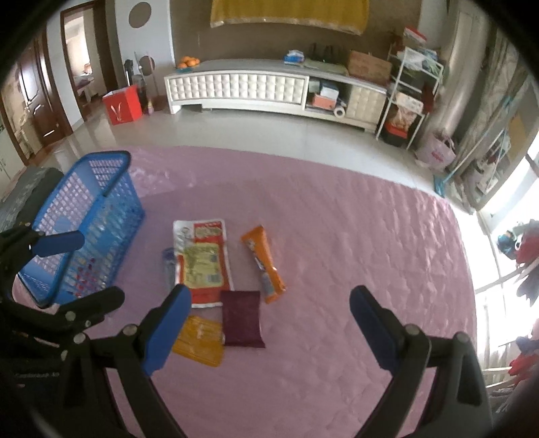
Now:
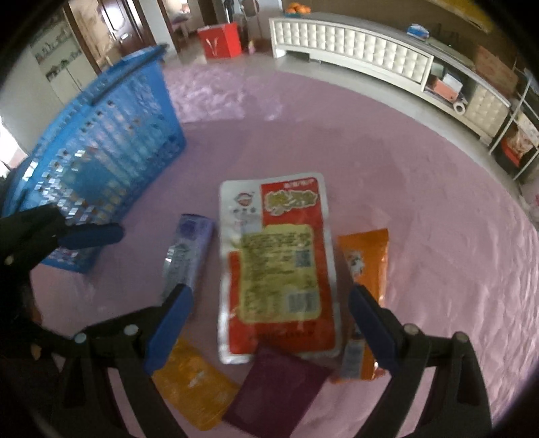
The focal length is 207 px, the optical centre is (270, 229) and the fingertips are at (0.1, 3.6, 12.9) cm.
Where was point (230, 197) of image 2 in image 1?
[178, 229]
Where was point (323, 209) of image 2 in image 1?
[224, 236]
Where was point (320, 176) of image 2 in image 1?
[222, 220]
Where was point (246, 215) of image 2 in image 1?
[186, 238]
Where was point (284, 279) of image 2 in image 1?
[204, 267]
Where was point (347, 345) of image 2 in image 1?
[261, 276]
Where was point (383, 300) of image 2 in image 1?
[271, 259]
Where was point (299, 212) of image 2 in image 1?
[212, 237]
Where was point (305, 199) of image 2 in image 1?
[215, 231]
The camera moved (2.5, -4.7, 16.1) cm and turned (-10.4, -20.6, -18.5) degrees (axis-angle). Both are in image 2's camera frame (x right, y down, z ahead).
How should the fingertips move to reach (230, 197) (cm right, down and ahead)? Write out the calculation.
Same point in image 1: (178, 229)
Lens distortion: too large to triangulate
Estimated depth ≈ 16.6 cm
Right of the camera = (x - centre x) · depth / focal length = (230 - 270) · 16.6 / 207 = -3.2 cm
Down from the camera = (y - centre y) · depth / focal length = (197 - 229) · 16.6 / 207 = -2.6 cm
Offset = (right, down, depth) - fingertips = (-3.2, -2.6, 16.6) - (0.1, 3.6, 12.9) = (-3.3, -6.2, 3.7) cm
Is that point where the fingertips would close? no
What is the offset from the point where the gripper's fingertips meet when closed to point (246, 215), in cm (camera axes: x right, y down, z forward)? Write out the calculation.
Same point in image 1: (186, 238)
Lens distortion: too large to triangulate
Estimated depth ≈ 16.4 cm
Right of the camera = (x - centre x) · depth / focal length = (246 - 270) · 16.4 / 207 = -1.9 cm
Down from the camera = (y - centre y) · depth / focal length = (215 - 229) · 16.4 / 207 = -1.1 cm
Offset = (right, down, depth) - fingertips = (-1.9, -1.1, 16.4) - (0.1, 3.6, 12.9) = (-2.0, -4.7, 3.5) cm
Is that point where the fingertips would close? no
